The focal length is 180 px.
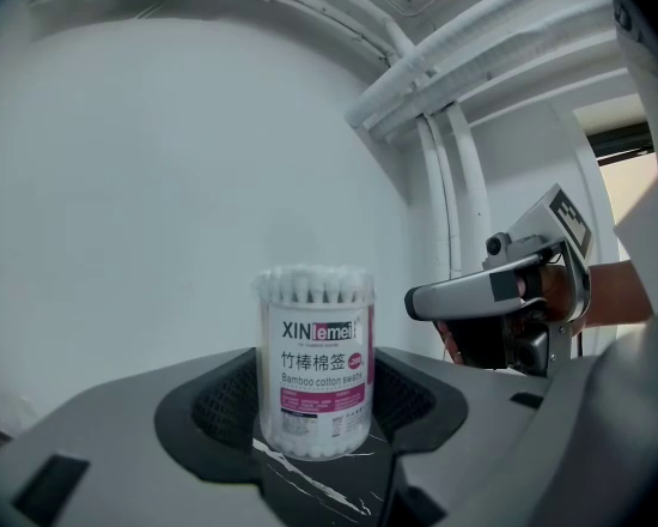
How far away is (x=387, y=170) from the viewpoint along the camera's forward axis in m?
1.239

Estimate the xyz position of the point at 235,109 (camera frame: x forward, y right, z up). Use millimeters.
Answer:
(636, -435, 738)

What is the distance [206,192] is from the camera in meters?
0.575

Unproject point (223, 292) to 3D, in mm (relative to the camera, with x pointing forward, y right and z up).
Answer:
(595, -386, -109)

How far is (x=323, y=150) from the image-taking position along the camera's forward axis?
2.993ft

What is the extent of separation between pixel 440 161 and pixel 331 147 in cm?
66.5

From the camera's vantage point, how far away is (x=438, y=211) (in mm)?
935

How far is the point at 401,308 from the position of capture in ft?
3.985

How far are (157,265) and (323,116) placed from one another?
3.852ft

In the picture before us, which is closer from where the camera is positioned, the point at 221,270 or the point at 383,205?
the point at 221,270

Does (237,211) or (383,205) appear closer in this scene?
(237,211)

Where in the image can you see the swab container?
(316, 364)

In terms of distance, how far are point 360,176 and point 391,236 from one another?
445 mm

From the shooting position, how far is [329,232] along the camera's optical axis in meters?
0.892

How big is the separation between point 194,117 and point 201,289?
0.743m

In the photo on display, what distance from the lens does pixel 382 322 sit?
43.01 inches

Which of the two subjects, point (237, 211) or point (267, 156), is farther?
point (267, 156)

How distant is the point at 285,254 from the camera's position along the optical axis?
2.455 ft
